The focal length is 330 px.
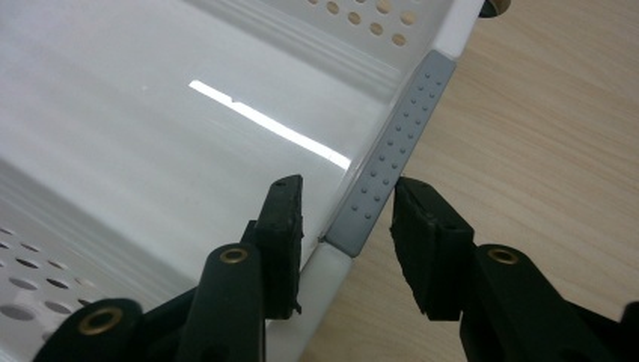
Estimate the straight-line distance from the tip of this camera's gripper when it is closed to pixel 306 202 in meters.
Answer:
0.071

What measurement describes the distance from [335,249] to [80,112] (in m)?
0.188

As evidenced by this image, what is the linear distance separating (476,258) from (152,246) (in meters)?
0.157

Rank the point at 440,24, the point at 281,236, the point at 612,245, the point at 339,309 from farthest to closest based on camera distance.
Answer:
the point at 612,245 > the point at 339,309 > the point at 440,24 > the point at 281,236

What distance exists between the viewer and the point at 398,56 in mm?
204

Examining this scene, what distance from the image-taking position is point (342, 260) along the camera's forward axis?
9.4 cm

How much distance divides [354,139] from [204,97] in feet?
0.314

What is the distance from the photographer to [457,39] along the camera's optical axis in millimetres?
122

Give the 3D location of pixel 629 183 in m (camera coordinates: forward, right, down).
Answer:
(0.198, 0.188, 0.002)

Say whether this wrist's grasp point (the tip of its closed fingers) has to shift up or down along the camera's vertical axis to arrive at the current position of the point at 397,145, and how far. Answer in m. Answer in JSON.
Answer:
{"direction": "up", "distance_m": 0.018}

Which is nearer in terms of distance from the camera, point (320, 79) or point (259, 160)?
point (259, 160)

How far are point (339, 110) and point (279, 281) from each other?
0.147 metres

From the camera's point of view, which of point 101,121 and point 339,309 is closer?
point 339,309

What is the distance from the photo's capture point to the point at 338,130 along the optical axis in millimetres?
198

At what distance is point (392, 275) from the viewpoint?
170 mm

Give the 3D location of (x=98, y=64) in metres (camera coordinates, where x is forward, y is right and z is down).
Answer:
(0.205, -0.139, -0.073)

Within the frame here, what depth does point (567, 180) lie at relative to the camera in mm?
196

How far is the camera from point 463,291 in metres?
0.073

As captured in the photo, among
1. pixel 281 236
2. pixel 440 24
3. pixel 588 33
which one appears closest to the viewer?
pixel 281 236

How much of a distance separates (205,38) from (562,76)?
0.798 ft

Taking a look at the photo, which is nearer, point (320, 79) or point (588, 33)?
point (320, 79)

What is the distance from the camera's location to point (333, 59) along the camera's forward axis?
21.4 cm

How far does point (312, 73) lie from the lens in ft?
0.691

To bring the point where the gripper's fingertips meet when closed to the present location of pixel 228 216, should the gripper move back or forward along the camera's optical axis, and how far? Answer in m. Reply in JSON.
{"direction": "forward", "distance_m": 0.064}

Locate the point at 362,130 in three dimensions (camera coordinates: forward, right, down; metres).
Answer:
(0.198, 0.026, -0.030)

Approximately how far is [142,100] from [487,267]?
0.205 meters

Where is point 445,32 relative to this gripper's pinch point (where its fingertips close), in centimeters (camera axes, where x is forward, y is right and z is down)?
(1.0, 3.9, -6.2)
